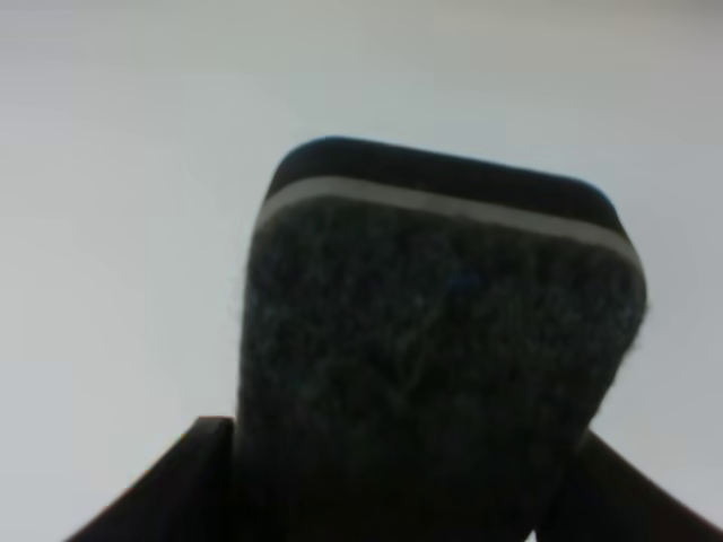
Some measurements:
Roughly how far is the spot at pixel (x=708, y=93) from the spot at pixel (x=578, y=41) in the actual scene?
5.4 cm
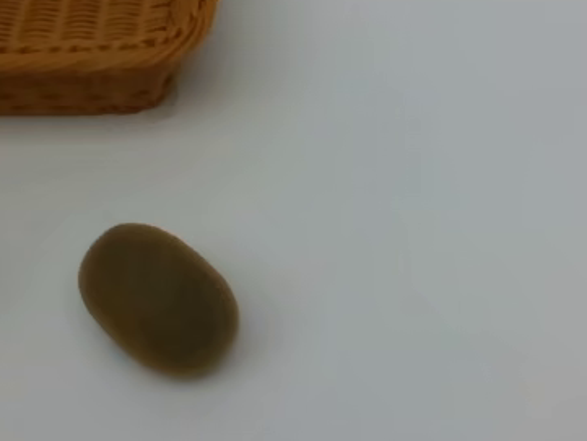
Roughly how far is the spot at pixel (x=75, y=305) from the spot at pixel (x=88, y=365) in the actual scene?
3.6 cm
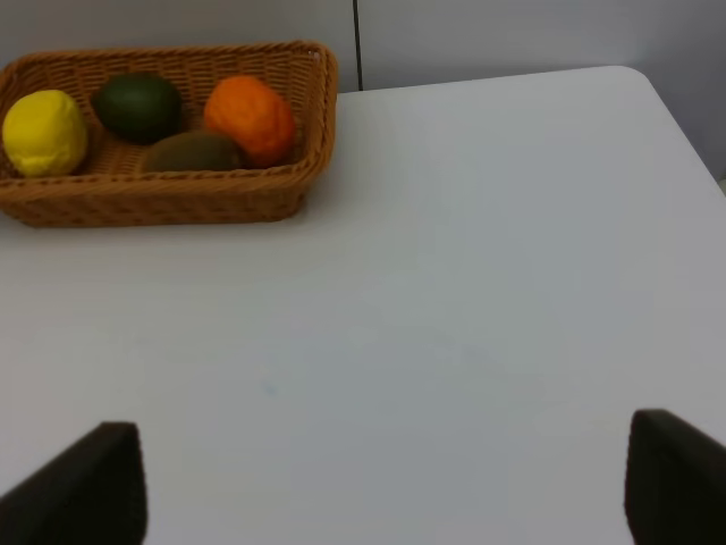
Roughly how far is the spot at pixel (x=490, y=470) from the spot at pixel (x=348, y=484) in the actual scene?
8.4 cm
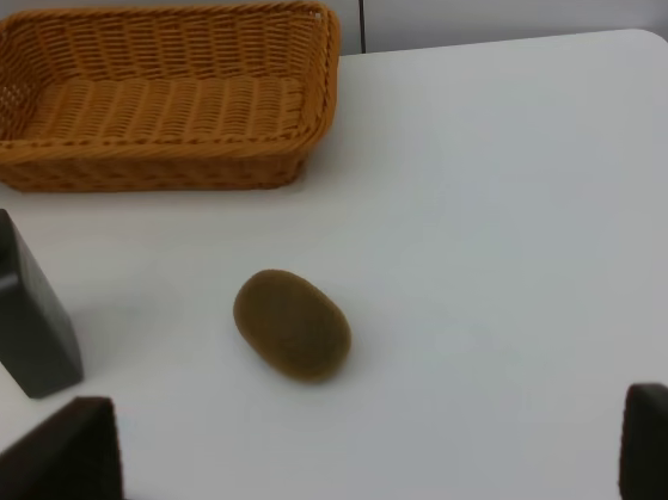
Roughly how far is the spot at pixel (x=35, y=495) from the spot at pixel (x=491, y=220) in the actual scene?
46.3 cm
